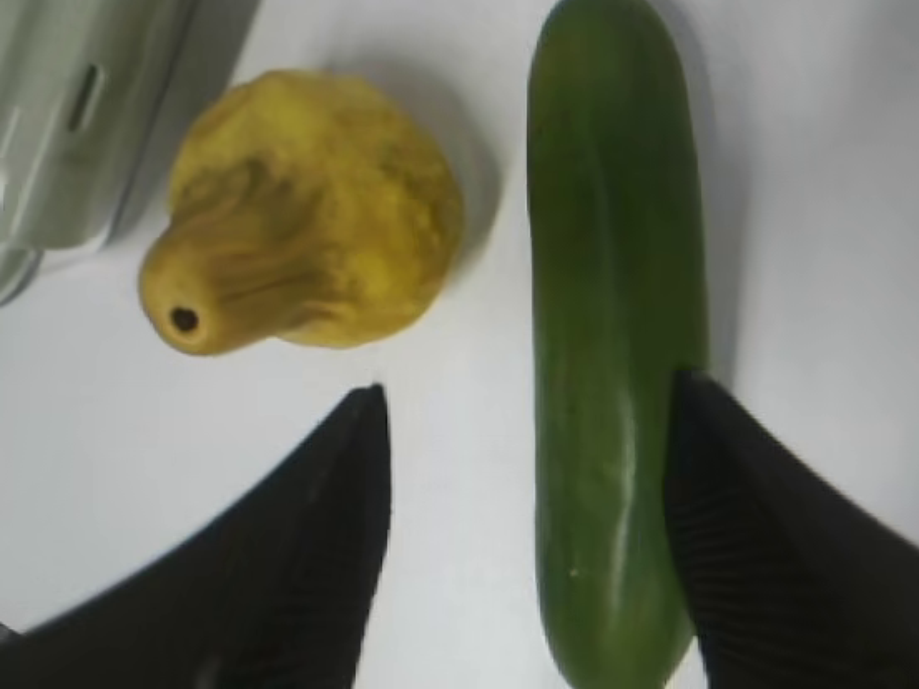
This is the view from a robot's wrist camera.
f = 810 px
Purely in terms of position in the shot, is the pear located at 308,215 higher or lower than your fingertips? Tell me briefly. The pear located at 308,215 is higher in the shot.
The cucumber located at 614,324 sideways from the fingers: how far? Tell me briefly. Approximately 20 millimetres to the right.
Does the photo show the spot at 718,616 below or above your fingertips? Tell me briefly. The spot at 718,616 appears below the fingertips in the photo.
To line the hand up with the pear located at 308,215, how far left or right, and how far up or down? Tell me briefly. Just 46 millimetres to the left and 9 millimetres up.
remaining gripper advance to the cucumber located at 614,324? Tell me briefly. Around 60 millimetres to go.
